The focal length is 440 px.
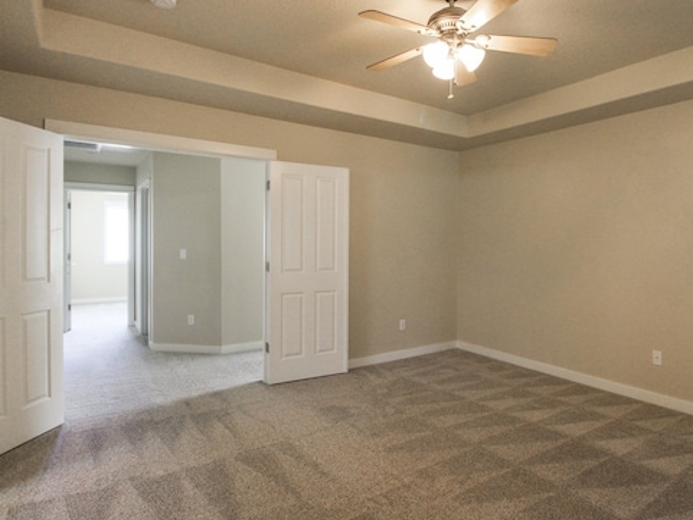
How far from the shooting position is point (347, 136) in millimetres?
4775

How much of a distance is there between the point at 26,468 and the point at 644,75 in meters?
4.92

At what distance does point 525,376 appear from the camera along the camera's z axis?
14.2 ft

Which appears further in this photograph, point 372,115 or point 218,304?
point 218,304

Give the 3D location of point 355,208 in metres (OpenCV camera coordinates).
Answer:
(0.11, -0.57, 4.87)

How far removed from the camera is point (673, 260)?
3.41 m

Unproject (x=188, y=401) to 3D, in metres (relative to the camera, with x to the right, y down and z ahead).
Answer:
(-1.33, 1.20, 3.93)

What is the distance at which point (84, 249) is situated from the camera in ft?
34.3

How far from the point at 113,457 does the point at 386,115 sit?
3469 millimetres

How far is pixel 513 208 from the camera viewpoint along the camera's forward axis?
15.8ft

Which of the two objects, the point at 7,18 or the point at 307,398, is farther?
the point at 307,398

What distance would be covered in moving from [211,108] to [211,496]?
3.07 metres

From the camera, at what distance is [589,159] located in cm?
404

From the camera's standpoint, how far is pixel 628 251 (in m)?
3.74

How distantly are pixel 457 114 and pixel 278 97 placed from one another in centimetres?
203

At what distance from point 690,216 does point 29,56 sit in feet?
16.0

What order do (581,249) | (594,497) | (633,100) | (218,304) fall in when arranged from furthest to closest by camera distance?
(218,304) > (581,249) > (633,100) > (594,497)

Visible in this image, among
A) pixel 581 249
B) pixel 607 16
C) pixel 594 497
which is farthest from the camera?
pixel 581 249

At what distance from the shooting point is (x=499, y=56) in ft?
10.7

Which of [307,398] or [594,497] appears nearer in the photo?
[594,497]

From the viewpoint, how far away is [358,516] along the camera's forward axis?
85.5 inches

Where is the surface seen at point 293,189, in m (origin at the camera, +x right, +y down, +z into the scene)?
(-0.50, -0.68, 4.35)

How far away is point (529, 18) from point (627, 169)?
1.85 meters
